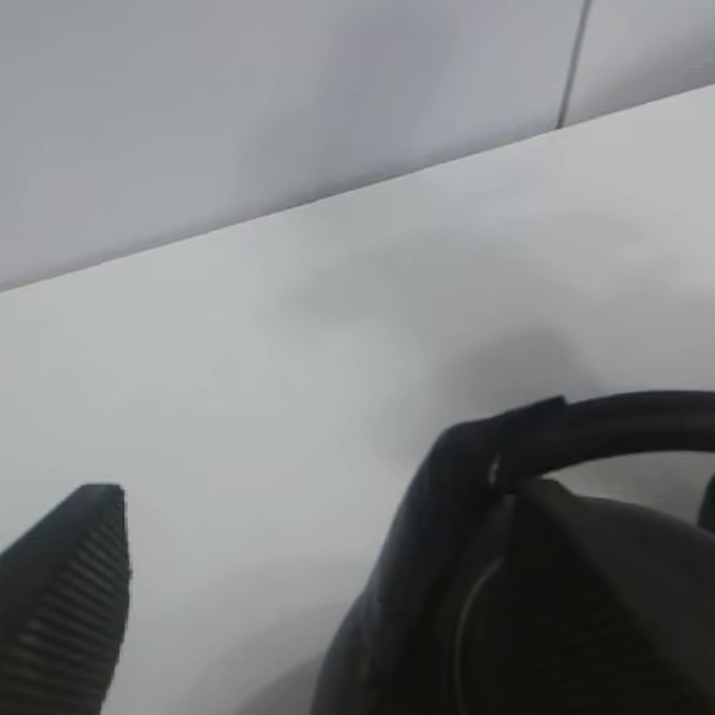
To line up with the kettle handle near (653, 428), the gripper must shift right.
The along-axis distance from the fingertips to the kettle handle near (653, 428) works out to 13 mm.
